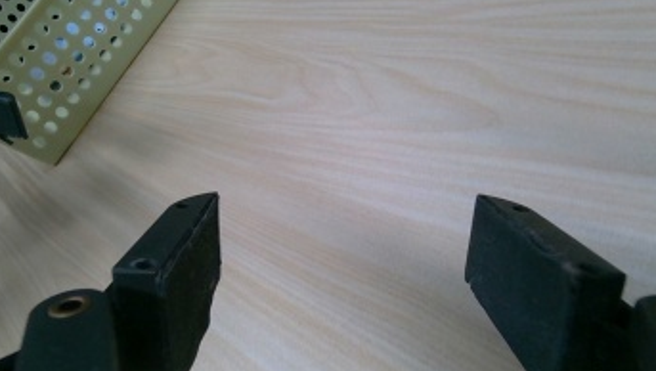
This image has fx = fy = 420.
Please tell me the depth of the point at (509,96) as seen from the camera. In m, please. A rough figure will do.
0.17 m
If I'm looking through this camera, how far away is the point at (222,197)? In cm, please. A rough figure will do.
23 cm
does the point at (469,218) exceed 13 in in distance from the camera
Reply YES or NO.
NO
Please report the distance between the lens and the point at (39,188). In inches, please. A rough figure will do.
13 in
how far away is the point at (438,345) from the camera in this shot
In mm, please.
141 mm
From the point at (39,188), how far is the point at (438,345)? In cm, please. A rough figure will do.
35 cm
